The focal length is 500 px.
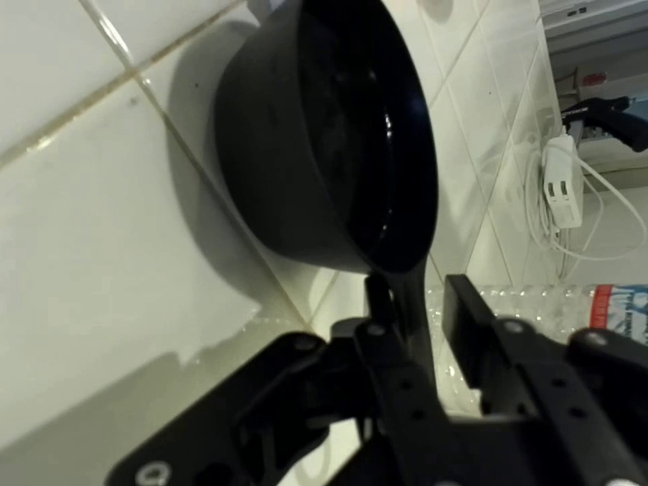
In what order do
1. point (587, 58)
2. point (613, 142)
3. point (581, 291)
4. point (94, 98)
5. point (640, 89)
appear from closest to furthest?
point (94, 98)
point (581, 291)
point (613, 142)
point (587, 58)
point (640, 89)

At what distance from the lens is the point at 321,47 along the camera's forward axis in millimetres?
185

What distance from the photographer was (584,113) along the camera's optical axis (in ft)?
2.476

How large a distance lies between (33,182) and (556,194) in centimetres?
55.1

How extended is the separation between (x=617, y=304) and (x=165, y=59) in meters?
0.194

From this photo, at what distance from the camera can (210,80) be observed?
0.171 metres

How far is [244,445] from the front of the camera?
0.092 meters

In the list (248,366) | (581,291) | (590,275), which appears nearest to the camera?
(248,366)

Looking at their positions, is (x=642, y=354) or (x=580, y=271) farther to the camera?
(x=580, y=271)

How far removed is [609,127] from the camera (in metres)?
0.718

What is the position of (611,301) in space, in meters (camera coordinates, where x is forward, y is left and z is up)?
(0.203, -0.119, -0.024)

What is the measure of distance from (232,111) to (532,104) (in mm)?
509

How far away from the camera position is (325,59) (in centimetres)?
18.7

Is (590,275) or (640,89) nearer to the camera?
(590,275)

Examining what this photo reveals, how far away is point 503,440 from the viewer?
9.0 cm

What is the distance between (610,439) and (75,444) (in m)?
0.122

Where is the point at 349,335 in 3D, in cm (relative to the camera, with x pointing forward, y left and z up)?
(13.5, -0.7, -2.5)

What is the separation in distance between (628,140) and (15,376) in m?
0.770

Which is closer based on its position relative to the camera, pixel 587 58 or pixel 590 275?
pixel 590 275

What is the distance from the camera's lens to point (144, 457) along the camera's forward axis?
0.279ft

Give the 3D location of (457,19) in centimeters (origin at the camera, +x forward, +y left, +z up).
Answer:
(37.8, -10.2, 17.1)

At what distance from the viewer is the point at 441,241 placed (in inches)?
12.90

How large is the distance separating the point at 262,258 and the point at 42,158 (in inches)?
3.25
